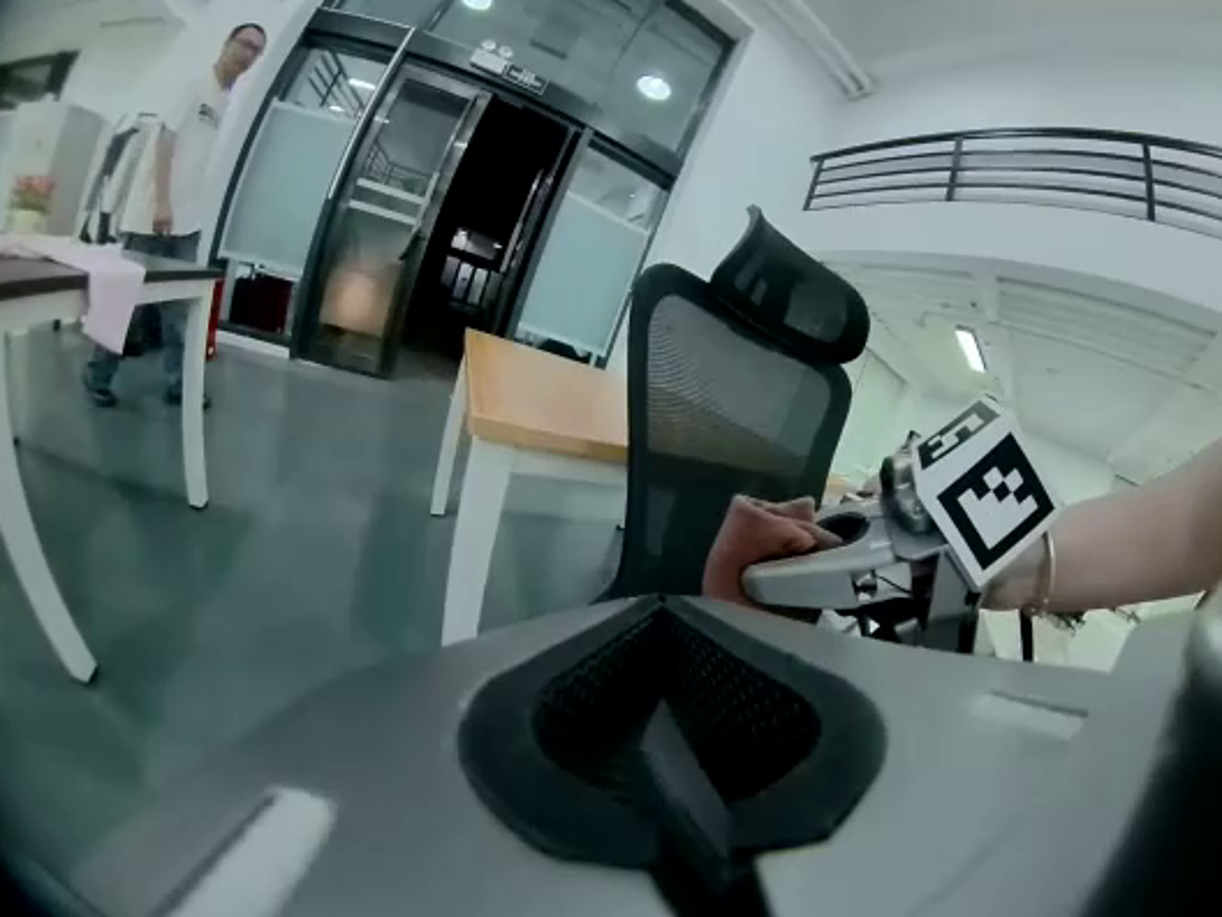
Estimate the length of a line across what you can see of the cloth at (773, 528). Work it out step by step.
Real size ~ 9.1 cm
Edges: (704, 573), (813, 503)
Size in the image = sqrt((813 - 704)**2 + (573 - 503)**2) = 130 px
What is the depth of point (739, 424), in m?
0.503
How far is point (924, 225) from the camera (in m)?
2.056
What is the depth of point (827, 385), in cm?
62.3
